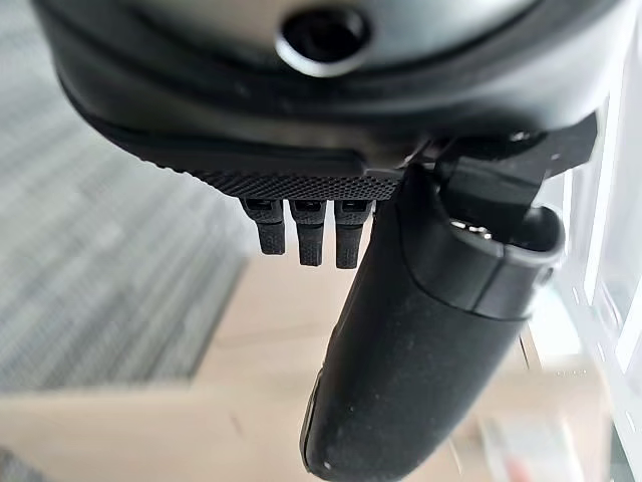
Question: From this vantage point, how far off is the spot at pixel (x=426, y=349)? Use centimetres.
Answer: 6.3 centimetres

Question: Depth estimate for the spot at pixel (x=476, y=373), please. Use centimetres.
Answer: 6.3 centimetres

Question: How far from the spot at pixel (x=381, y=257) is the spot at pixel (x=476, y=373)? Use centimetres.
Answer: 3.1 centimetres

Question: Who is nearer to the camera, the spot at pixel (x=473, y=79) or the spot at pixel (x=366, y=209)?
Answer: the spot at pixel (x=473, y=79)

